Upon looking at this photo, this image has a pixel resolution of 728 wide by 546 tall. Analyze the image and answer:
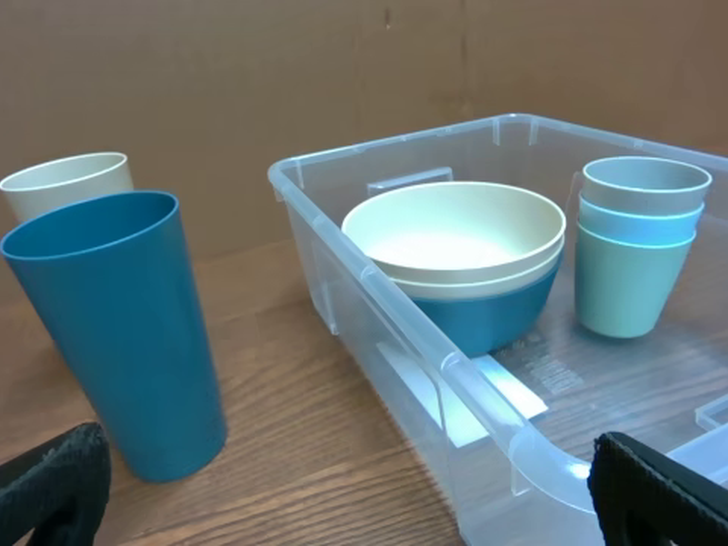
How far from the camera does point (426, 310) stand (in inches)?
13.22

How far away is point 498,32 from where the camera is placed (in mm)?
615

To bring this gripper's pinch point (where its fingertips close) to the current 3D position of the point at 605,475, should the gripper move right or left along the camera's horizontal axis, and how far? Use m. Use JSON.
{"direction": "right", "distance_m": 0.047}

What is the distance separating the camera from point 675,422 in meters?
0.310

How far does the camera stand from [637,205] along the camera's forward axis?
0.317 metres

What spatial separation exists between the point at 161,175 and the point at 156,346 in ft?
1.105

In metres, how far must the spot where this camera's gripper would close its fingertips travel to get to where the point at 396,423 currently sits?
0.251

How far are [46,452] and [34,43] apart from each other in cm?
51.6

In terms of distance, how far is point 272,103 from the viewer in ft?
1.815

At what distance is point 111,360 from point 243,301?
0.818ft

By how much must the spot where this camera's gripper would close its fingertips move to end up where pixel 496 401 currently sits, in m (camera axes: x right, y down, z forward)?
(0.047, 0.009, 0.069)

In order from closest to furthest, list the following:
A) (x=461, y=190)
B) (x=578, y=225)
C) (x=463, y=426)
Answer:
(x=463, y=426), (x=578, y=225), (x=461, y=190)

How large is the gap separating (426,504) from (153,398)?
16.7 centimetres

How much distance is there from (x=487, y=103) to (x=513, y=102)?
1.57 inches

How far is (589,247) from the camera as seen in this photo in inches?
13.79

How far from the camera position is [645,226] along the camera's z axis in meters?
0.321

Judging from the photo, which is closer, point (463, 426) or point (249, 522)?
point (463, 426)

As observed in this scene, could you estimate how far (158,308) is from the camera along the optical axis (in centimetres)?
25.6

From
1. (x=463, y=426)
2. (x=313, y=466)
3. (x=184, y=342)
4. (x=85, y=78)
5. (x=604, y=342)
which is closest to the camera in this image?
(x=463, y=426)

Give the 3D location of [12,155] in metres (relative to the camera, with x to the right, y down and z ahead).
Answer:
(-0.352, -0.118, 0.483)

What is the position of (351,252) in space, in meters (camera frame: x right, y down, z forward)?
(-0.007, -0.011, 0.272)

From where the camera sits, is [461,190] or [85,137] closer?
[461,190]

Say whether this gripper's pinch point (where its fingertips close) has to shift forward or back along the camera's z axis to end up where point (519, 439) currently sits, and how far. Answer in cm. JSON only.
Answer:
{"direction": "forward", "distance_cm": 5.5}

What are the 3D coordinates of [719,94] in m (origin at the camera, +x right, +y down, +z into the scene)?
(0.568, -0.285, 0.791)

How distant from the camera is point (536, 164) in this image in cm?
49.6

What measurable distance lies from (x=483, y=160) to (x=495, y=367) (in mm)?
238

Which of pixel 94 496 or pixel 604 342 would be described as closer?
pixel 94 496
